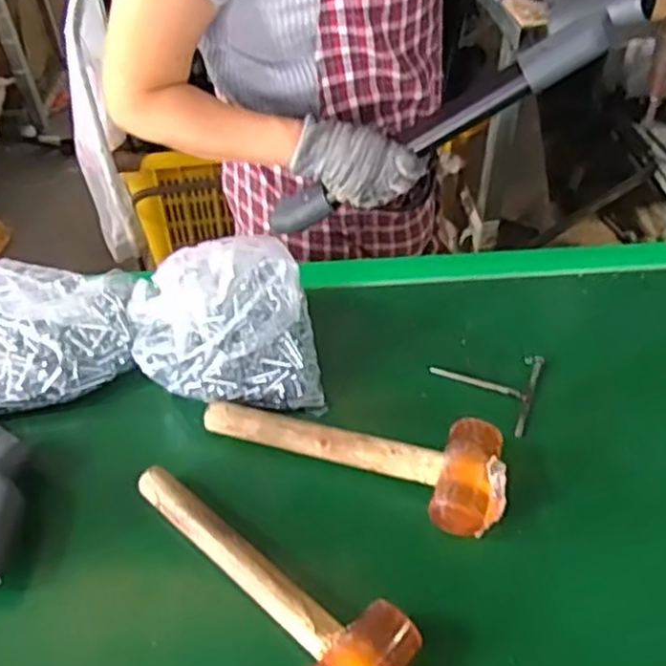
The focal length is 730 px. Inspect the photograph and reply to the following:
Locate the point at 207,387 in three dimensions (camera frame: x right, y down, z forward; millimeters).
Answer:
(-120, 52, 699)

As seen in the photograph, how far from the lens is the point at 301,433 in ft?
2.206

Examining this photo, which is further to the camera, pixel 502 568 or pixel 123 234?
pixel 123 234

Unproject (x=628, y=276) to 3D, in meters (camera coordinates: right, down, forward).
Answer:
(0.342, -0.065, 0.839)

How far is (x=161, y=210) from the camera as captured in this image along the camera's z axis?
1568mm

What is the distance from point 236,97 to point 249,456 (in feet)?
1.400

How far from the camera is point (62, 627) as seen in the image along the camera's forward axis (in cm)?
60.7

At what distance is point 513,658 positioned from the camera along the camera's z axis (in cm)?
55.4

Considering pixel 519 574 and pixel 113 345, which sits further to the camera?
pixel 113 345

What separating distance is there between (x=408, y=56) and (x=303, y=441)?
490 millimetres

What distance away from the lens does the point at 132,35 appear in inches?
29.27

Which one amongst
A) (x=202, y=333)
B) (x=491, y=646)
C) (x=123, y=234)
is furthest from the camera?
(x=123, y=234)

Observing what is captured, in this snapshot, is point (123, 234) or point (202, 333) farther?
point (123, 234)

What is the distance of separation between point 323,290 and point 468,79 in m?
0.824

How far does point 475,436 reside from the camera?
640 mm

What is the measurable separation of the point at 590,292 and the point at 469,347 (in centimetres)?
15.9

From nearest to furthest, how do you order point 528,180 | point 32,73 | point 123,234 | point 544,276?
point 544,276 < point 123,234 < point 528,180 < point 32,73

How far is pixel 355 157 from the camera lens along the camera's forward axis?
2.601 feet

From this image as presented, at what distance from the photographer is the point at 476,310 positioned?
815 mm

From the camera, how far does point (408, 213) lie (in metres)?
1.038

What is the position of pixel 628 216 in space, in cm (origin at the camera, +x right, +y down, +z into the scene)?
(86.9, -34.3, 213.2)

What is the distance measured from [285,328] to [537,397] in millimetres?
262

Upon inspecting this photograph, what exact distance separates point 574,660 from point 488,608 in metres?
0.072
